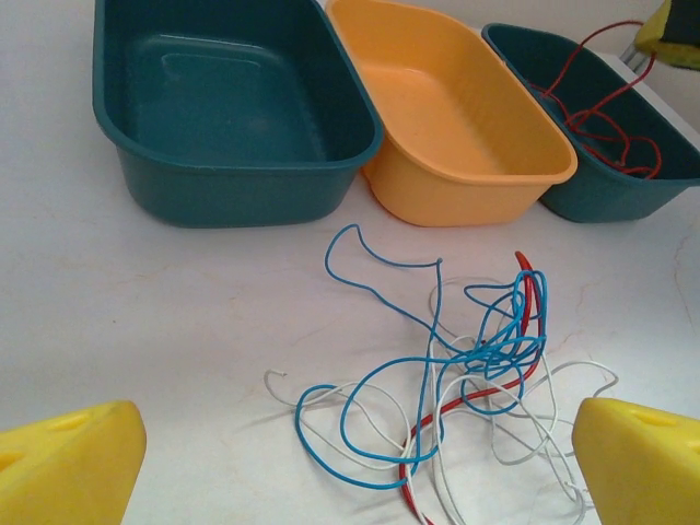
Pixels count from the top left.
* **required lateral move for the orange bin at <473, 150>:** Right.
* **the dark teal bin at <234, 108> alignment move from the tool axis:** 9.7 centimeters to the left / 3.4 centimeters up.
